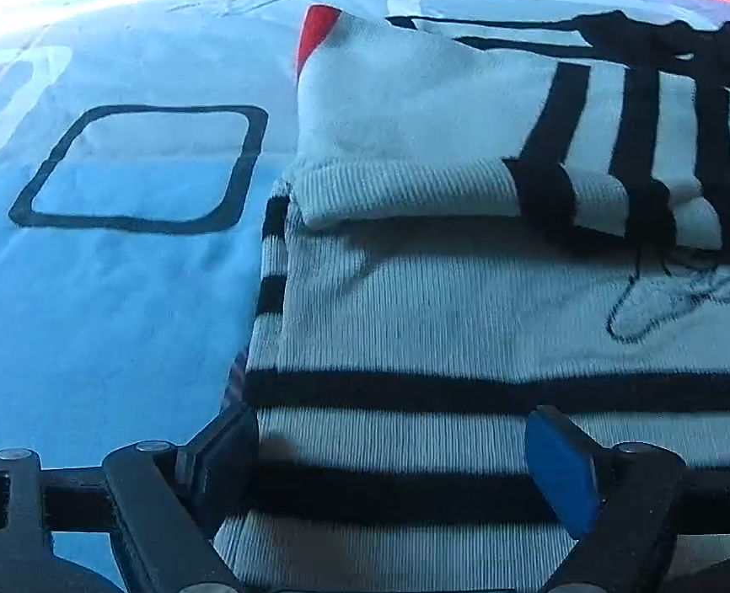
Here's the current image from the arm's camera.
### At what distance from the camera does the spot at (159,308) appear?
Its depth is about 19.6 centimeters.

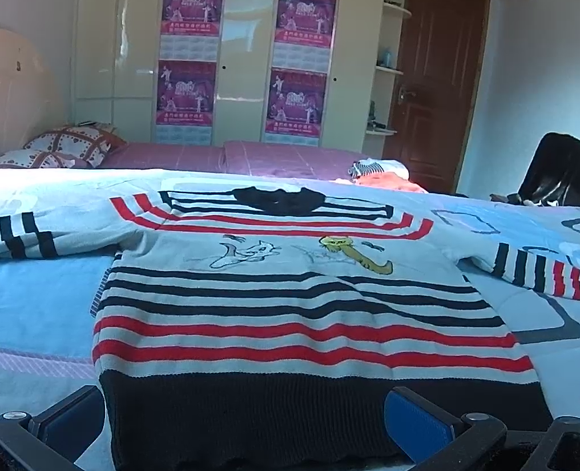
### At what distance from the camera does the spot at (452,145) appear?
Its depth is about 387.9 centimeters.

